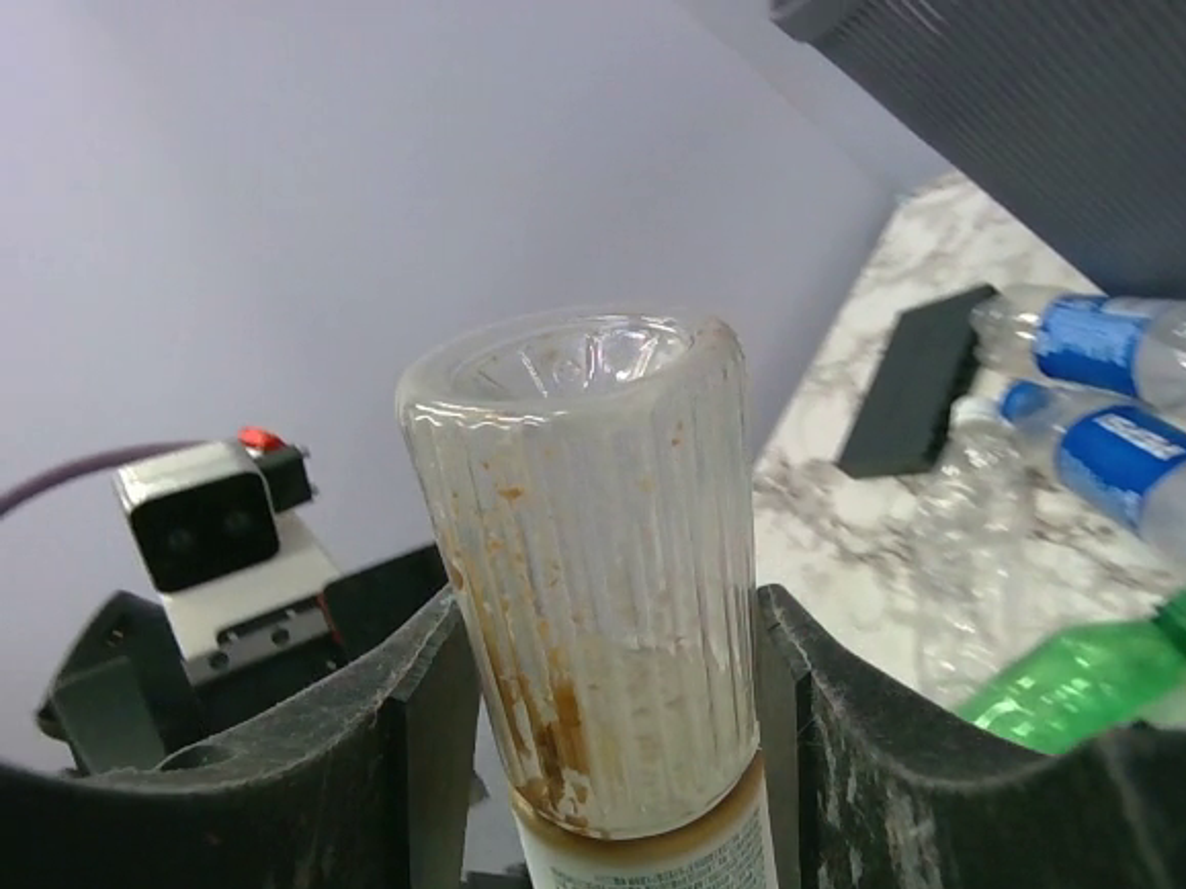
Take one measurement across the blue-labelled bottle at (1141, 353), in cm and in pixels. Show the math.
Actual size ≈ 5.5 cm
Edges: (1137, 398), (1146, 300)
Apparent size = √((1146 − 1137)² + (398 − 300)²) = 98 px
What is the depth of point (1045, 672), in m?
0.373
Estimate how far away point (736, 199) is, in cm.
85.7
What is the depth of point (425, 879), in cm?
9.1
